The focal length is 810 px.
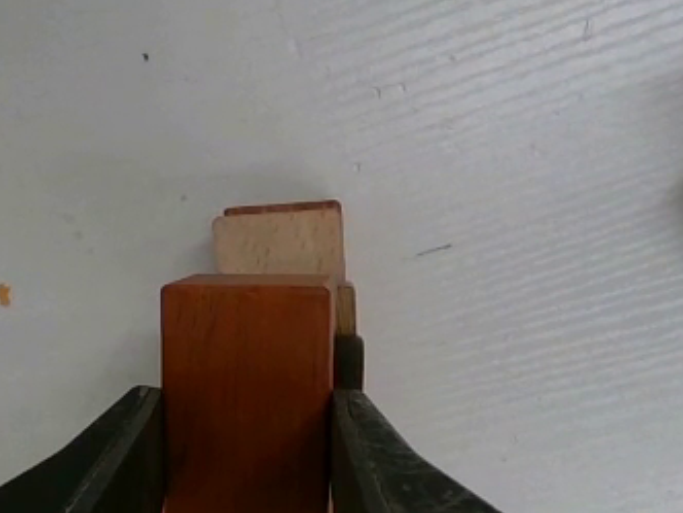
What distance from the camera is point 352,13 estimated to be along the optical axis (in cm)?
21.4

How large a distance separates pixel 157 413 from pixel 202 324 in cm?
1.7

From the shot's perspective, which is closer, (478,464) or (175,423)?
(175,423)

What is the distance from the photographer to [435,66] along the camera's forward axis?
214 mm

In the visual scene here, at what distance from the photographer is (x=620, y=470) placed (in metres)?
0.22

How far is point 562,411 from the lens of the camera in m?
0.22

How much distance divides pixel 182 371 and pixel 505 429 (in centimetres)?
11.1

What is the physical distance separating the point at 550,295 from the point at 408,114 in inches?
2.37

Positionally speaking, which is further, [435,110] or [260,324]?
[435,110]

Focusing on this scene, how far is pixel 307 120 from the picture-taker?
0.704ft

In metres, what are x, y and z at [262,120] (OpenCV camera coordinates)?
(-0.021, -0.036, 0.215)

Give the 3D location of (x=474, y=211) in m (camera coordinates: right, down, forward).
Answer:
(0.034, -0.011, 0.215)

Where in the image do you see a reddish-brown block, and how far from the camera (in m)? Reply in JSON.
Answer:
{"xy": [247, 439], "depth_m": 0.137}

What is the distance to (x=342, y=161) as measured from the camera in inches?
8.46

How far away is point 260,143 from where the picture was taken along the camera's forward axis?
215 millimetres

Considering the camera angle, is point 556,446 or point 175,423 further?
point 556,446

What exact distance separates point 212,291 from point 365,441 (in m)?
0.04

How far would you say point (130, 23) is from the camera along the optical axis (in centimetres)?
21.4
